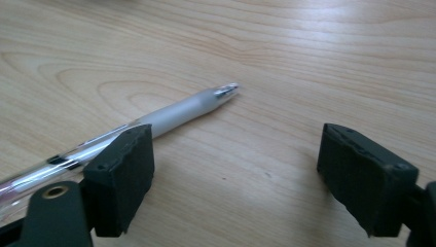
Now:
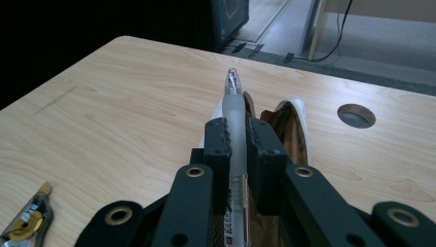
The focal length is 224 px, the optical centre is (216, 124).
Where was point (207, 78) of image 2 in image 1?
out of view
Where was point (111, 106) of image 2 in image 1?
out of view
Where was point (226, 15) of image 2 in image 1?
out of view
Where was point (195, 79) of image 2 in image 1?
out of view
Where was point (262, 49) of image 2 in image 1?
out of view
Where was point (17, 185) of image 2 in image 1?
out of view
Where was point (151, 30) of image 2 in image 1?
out of view
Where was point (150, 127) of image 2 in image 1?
out of view
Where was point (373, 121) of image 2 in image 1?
out of view
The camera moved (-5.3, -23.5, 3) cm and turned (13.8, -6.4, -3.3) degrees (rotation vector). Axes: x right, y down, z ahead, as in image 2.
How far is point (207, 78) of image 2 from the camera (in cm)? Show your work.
In image 1: out of view, so can't triangulate
Depth by eye ~ 40.8 cm
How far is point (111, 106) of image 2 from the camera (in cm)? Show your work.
In image 1: out of view, so can't triangulate
Depth by eye ~ 37.8 cm
